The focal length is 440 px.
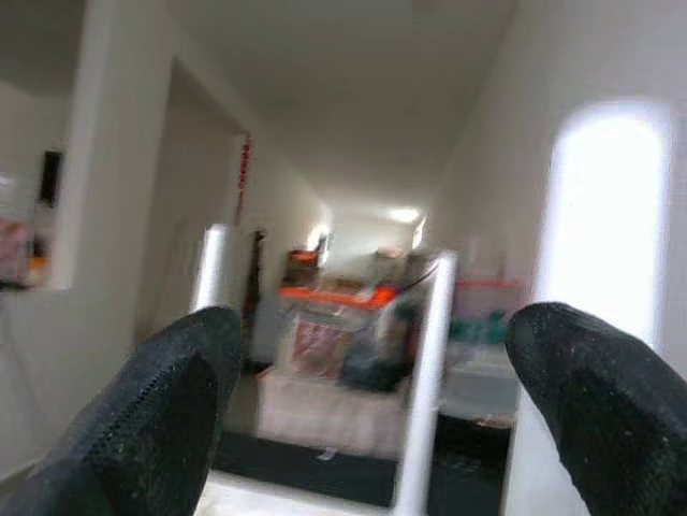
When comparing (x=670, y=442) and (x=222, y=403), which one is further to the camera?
(x=222, y=403)

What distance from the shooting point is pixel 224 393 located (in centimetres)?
8.6

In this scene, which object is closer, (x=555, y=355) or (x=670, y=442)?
(x=670, y=442)

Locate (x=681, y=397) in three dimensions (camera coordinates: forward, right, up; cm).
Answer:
(6.2, 4.8, -2.0)

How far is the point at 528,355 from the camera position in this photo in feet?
0.296

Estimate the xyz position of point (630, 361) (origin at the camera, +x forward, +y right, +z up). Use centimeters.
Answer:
(6.8, 4.6, -1.7)

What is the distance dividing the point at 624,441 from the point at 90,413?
7.9 centimetres

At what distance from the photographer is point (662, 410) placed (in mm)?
60

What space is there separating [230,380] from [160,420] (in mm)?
24

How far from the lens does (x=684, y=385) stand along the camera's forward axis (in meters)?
0.065

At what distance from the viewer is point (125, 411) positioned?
0.203ft

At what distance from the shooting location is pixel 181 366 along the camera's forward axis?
2.78 inches

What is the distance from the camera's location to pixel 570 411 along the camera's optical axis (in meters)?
0.076

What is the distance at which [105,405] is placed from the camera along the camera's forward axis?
2.47 inches

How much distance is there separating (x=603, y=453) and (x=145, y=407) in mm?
72

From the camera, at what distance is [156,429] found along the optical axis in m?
0.064

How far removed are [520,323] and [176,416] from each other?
0.073 metres

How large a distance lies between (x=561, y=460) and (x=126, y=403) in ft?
0.250

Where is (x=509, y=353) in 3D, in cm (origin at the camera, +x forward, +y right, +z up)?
(10.1, 3.9, -2.3)

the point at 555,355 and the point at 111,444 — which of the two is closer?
the point at 111,444
